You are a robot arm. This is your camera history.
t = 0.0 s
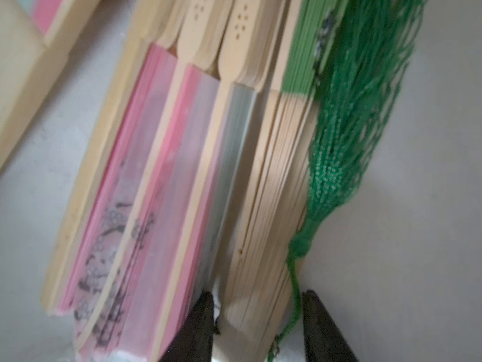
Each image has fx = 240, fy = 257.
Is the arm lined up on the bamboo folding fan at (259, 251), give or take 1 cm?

no

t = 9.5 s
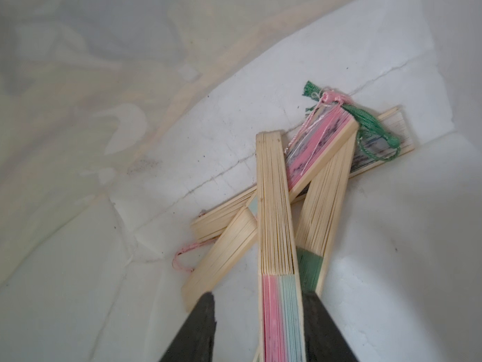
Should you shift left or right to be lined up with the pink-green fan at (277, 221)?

right

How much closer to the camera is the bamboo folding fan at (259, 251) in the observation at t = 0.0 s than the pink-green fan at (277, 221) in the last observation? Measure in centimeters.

11

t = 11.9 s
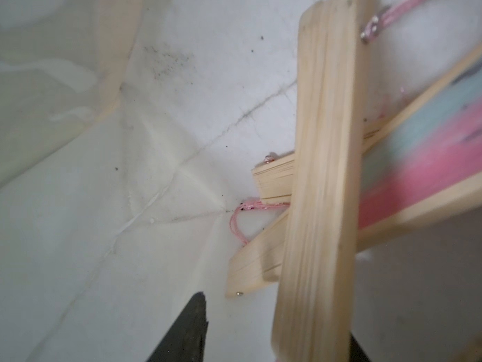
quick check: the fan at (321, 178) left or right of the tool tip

right

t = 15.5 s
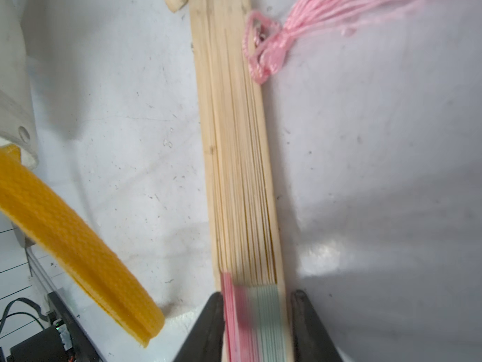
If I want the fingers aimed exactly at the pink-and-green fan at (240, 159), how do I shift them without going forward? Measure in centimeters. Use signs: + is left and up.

(1, 5)

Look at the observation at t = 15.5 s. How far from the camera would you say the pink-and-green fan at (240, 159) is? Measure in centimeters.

9

